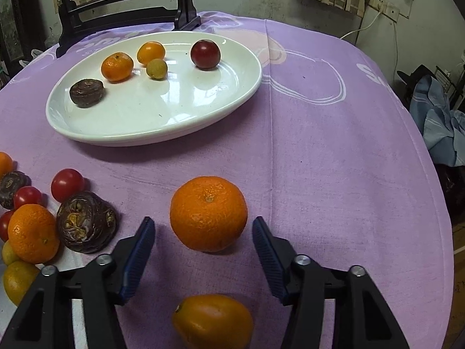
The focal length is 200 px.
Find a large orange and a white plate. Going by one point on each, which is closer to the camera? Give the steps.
Large orange: pixel (207, 206), depth ~ 10.1 cm
White plate: pixel (140, 110), depth ~ 19.2 cm
Comparison: 10.1 < 19.2
Answer: large orange
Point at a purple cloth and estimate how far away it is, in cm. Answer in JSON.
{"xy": [324, 153], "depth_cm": 15.8}
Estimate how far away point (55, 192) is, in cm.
12.5
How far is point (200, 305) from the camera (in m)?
0.08
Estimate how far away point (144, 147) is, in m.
0.17
